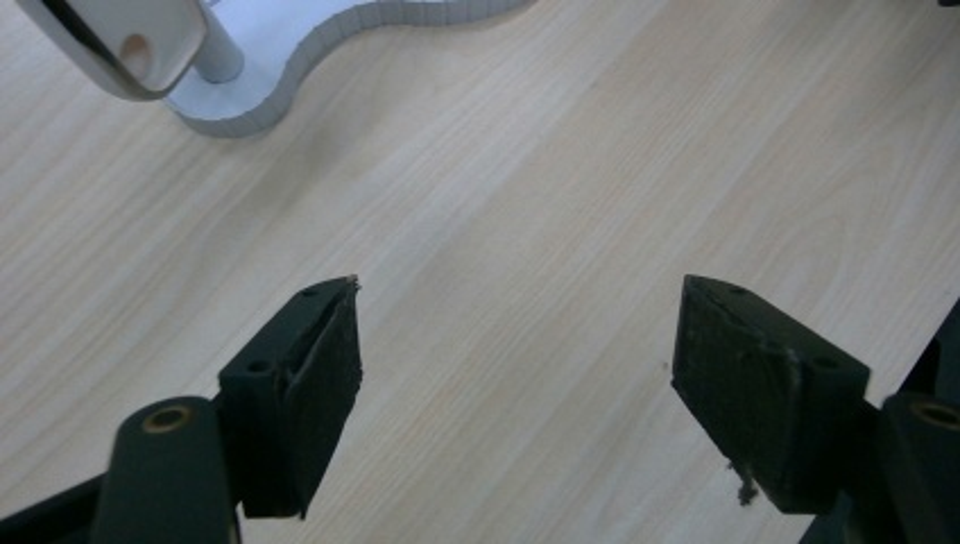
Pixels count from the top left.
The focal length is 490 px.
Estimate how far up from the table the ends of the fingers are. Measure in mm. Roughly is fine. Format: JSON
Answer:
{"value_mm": 98}
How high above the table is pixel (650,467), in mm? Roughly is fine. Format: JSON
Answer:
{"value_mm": 0}
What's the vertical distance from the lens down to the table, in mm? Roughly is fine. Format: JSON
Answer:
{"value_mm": 210}
